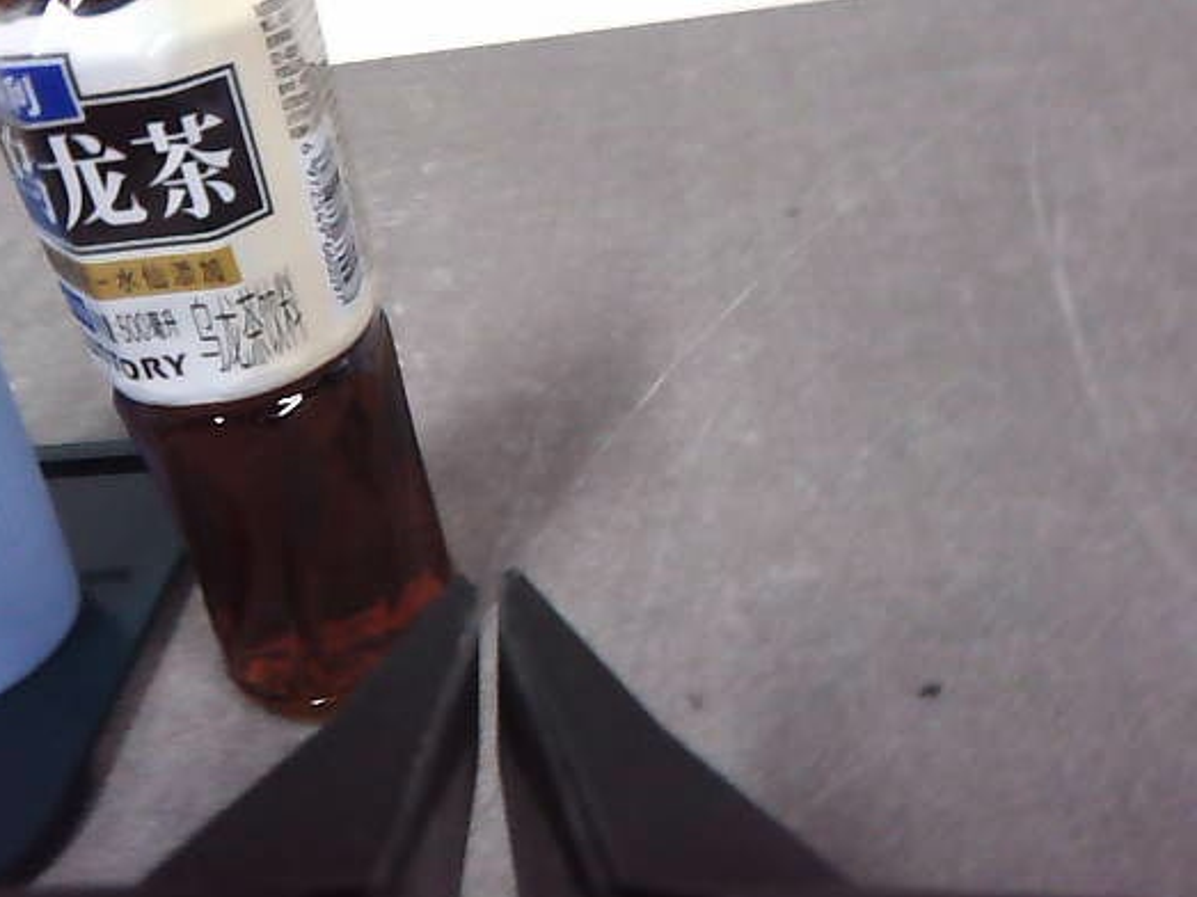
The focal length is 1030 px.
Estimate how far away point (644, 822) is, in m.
0.072
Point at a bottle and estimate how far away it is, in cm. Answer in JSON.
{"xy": [147, 60], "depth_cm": 16.7}
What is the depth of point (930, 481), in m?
0.294
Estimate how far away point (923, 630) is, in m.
0.254
